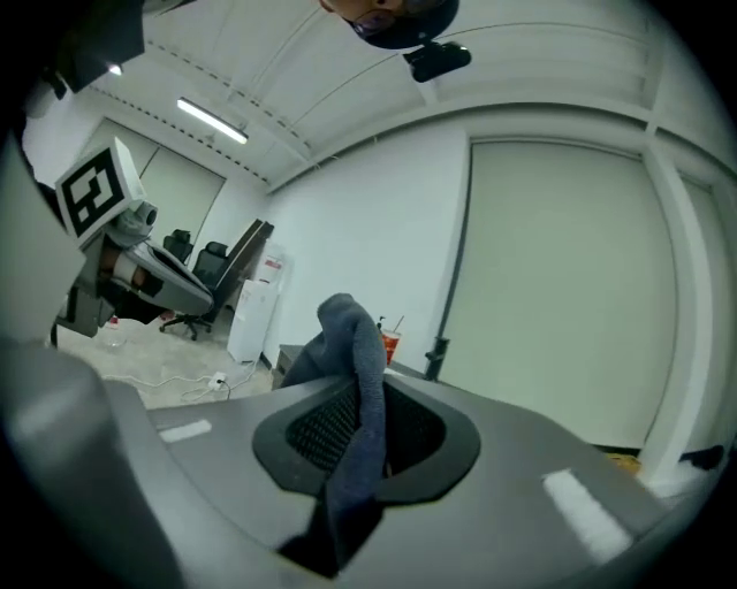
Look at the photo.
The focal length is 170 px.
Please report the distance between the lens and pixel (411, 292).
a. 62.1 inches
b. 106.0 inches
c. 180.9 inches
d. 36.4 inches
d
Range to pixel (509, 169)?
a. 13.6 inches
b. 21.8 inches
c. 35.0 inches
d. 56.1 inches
c
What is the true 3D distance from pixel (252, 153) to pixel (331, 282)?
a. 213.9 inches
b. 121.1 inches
b
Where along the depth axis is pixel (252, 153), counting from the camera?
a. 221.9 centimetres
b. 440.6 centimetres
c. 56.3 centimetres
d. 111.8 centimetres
a
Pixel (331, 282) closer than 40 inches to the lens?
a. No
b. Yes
a
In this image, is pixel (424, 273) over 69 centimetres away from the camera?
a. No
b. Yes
b
